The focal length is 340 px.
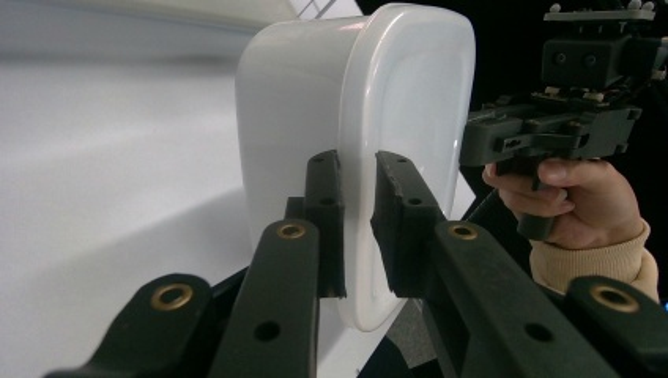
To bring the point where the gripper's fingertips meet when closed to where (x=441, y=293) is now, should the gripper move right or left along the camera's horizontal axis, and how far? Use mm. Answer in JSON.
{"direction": "right", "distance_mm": 19}

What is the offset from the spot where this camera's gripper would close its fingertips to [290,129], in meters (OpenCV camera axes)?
(-0.023, -0.021, 0.040)

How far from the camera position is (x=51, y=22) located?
19.7cm

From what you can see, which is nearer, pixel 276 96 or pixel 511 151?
pixel 276 96

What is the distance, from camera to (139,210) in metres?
0.187

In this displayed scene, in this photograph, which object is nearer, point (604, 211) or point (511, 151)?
point (511, 151)

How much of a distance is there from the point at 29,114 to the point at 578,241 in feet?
1.217

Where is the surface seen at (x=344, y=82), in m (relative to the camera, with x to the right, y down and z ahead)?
(0.003, -0.036, 0.114)

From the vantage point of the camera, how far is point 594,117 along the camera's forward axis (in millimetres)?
199

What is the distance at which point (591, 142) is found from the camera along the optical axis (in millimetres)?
204

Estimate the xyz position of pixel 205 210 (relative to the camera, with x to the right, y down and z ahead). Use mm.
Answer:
(-81, 13, 215)

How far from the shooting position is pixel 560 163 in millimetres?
218

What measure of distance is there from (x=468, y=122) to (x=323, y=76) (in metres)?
0.113

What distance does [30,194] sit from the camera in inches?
6.12

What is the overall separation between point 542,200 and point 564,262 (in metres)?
0.081

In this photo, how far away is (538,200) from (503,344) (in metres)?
0.239

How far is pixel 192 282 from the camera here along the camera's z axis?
0.061 metres

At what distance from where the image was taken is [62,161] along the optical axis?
170 mm

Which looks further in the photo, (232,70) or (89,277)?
(232,70)

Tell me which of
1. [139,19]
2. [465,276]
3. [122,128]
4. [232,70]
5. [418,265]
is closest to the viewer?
[465,276]

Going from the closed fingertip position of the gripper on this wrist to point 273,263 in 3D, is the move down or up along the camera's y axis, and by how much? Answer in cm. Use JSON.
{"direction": "down", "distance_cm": 1.9}

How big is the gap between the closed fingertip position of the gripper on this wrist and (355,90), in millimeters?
28

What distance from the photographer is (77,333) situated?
0.479 feet

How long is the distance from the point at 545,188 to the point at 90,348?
28.1 centimetres

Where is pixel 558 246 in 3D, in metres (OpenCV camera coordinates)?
(0.190, 0.048, 0.288)

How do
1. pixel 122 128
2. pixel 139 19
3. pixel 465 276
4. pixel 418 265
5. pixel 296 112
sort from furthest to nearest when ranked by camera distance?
pixel 139 19, pixel 122 128, pixel 296 112, pixel 418 265, pixel 465 276

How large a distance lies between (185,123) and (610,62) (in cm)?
27.4
